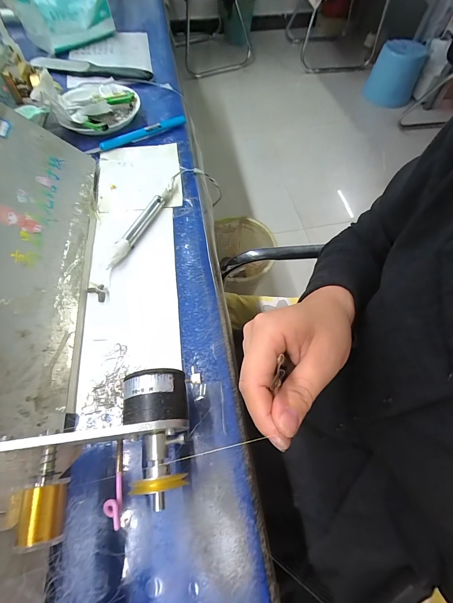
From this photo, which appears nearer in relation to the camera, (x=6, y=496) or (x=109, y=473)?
(x=6, y=496)

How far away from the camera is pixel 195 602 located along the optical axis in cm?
19.4

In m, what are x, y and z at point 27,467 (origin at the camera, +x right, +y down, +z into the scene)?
(-0.123, 0.102, 0.176)

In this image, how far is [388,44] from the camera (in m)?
1.816

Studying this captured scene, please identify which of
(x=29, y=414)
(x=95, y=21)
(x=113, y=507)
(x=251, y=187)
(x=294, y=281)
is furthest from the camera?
(x=251, y=187)

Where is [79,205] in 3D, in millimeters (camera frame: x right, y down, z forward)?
(-175, -115, 340)

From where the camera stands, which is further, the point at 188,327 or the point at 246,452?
the point at 188,327

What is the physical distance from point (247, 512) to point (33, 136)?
1.465 ft

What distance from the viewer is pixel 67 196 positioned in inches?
13.10

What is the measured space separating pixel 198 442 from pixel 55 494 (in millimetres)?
107

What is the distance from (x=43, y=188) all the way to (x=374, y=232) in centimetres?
36.9

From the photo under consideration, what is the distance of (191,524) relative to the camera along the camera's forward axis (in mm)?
215

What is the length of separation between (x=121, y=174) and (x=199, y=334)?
0.863 feet

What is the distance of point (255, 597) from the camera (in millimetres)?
195

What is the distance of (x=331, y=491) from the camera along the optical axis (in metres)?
0.320

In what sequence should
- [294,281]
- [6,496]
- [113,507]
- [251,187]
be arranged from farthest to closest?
1. [251,187]
2. [294,281]
3. [113,507]
4. [6,496]

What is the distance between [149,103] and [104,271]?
35.7 centimetres

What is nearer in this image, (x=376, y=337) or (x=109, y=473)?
(x=109, y=473)

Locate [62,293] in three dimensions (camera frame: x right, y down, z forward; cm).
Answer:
(-16.1, -0.8, 28.1)

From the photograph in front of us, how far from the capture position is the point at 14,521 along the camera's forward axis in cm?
16.3

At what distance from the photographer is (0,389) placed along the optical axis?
0.705 feet

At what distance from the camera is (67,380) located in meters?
0.251

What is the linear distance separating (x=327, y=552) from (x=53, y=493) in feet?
1.026
